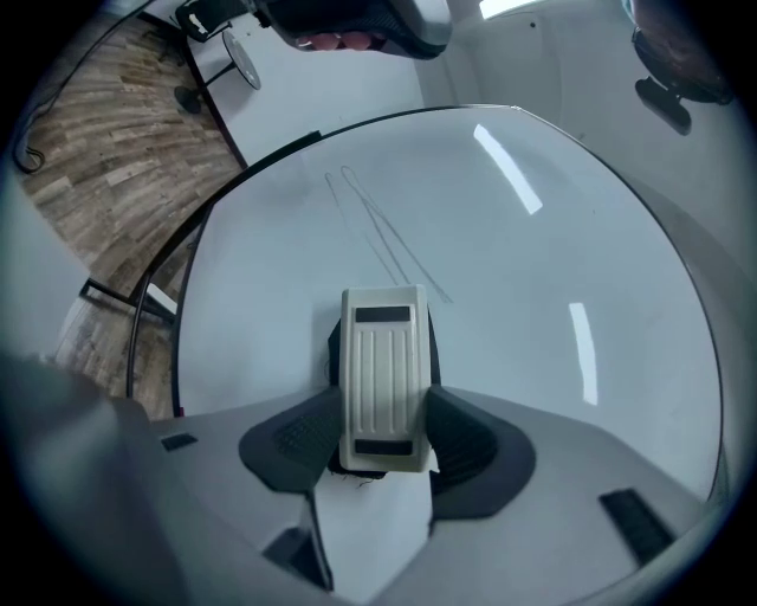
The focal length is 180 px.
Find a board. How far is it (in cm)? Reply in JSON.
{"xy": [532, 309], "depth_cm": 11.5}
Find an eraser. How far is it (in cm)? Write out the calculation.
Pixel: (381, 378)
Edge pixels: (338, 379), (431, 379)
Size in pixels = 431 - 338 = 93 px
Real size ~ 5.1 cm
Depth = focal length * real size / size in pixels = 180 * 5.1 / 93 = 9.9 cm
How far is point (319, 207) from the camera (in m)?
0.202
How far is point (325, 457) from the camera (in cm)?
7.1
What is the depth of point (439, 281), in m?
0.139
